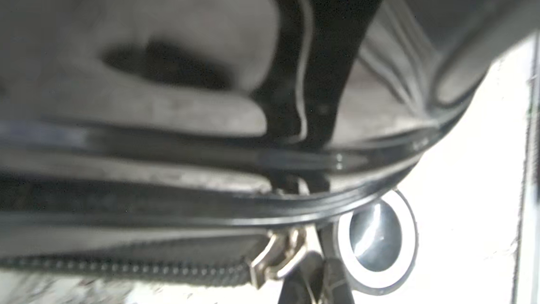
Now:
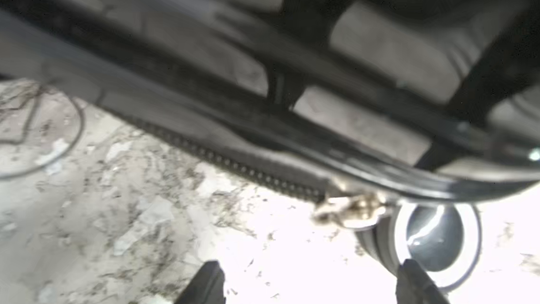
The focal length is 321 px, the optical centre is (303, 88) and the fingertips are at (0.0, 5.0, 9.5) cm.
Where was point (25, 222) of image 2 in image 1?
out of view
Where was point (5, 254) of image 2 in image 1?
out of view
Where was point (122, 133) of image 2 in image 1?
[19, 296]
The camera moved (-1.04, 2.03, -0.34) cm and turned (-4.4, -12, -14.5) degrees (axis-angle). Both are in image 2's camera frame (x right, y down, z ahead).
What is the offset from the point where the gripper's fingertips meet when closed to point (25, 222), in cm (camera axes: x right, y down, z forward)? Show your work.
In image 1: out of view, so can't triangulate
Estimated depth ≈ 14.8 cm
Right of the camera ≈ -12.9 cm
Down from the camera ≈ 5.8 cm
From the fingertips = (right, down, depth) − fingertips = (-12.9, 5.8, 14.8) − (0.0, 5.0, 9.5) = (-12.9, 0.8, 5.3) cm
Would the fingertips close on that exact spot? no
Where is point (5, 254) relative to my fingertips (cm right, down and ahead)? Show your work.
In image 1: out of view, so can't triangulate
Estimated depth ≈ 14.3 cm
Right of the camera ≈ -13.4 cm
Down from the camera ≈ 6.9 cm
From the fingertips = (right, down, depth) − fingertips = (-13.4, 6.9, 14.3) − (0.0, 5.0, 9.5) = (-13.4, 1.9, 4.8) cm
Would the fingertips close on that exact spot? no
